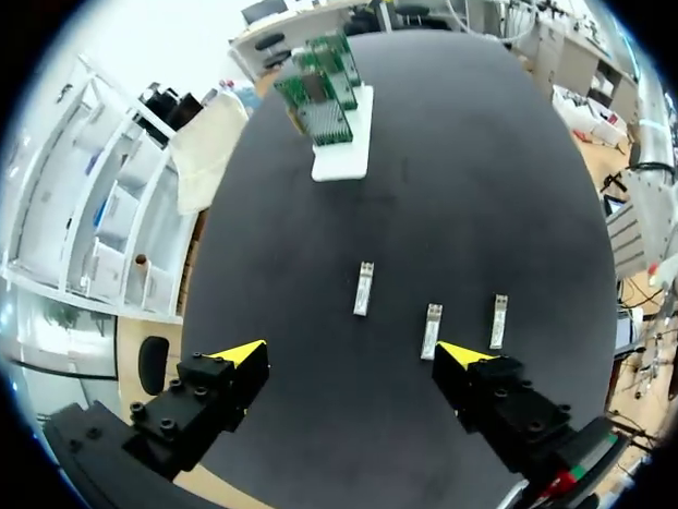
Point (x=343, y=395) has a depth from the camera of 21.8 centimetres.
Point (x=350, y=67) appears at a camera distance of 28.4 centimetres.
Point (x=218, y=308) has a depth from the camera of 30.5 centimetres.
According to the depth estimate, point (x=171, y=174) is 149.6 centimetres from the camera.
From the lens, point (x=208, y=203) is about 101.7 centimetres away.
